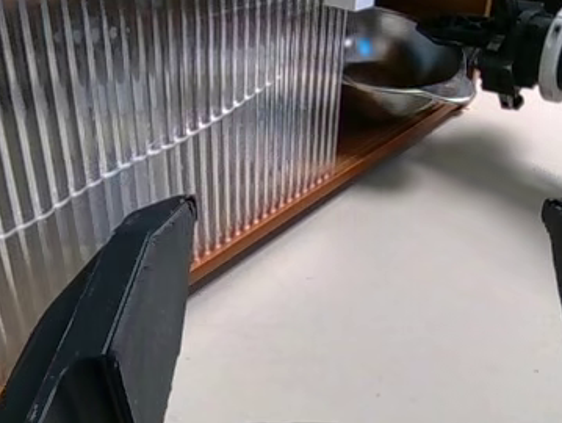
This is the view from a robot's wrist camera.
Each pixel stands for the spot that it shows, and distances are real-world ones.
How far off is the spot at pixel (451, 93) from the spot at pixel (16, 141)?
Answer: Estimated: 31.8 cm.
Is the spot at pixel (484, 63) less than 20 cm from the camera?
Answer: no
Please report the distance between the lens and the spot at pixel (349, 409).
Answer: The depth is 26.2 cm.
